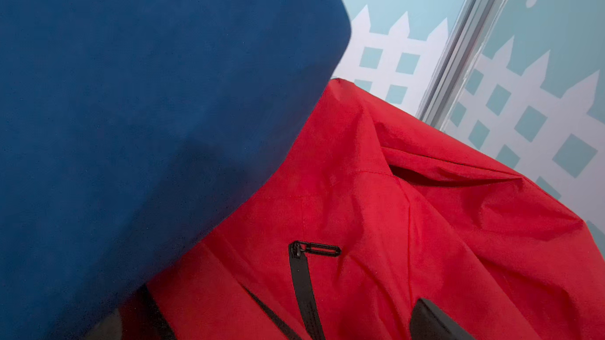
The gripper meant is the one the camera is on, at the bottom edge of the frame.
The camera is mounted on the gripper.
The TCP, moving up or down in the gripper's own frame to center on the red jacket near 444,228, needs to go 5.8cm down.
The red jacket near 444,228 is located 18.6cm from the end effector's fingertips.
